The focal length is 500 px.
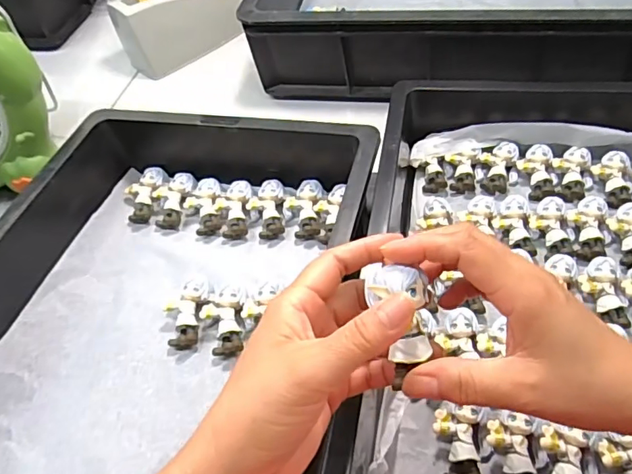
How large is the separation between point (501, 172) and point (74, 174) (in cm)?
40.7

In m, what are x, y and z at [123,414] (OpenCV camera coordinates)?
(-0.142, 0.132, 0.418)

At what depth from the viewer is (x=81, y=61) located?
0.740 metres

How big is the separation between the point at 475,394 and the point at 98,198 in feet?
1.402

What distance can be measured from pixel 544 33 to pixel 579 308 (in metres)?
0.360

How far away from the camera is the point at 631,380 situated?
0.731 ft

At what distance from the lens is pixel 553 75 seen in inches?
20.87

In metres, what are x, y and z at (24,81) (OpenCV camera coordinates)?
(-0.271, -0.149, 0.505)

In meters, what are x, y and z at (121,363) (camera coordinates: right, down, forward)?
(-0.154, 0.101, 0.444)

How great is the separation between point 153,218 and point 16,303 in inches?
5.16

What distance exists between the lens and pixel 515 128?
48.2 centimetres

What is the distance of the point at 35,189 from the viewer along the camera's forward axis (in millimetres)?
463

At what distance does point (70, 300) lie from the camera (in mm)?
482

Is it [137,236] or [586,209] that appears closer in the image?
[586,209]

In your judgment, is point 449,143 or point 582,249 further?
point 449,143

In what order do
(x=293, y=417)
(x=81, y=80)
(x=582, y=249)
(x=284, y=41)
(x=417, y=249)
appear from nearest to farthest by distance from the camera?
(x=293, y=417) → (x=417, y=249) → (x=582, y=249) → (x=284, y=41) → (x=81, y=80)

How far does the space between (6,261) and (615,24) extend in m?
0.592

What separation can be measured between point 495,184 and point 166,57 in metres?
0.468

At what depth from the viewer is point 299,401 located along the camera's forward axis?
21.2 centimetres

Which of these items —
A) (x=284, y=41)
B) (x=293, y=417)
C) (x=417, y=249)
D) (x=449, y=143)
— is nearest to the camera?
(x=293, y=417)

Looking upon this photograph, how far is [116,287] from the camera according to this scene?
0.490m

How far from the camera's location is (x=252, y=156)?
0.538 metres

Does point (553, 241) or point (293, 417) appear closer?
point (293, 417)
